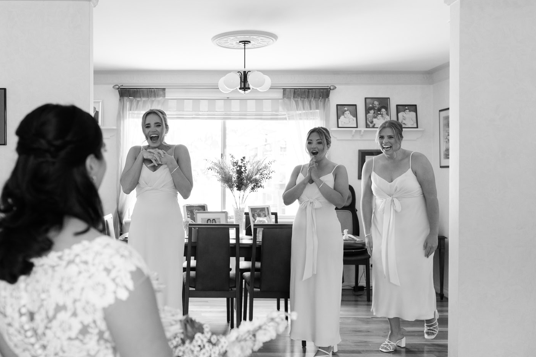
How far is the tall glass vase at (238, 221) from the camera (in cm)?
667.2
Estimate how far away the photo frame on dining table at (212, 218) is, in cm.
607.0
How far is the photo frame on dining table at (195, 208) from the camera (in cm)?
671.9
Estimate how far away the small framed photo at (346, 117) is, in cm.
731.2
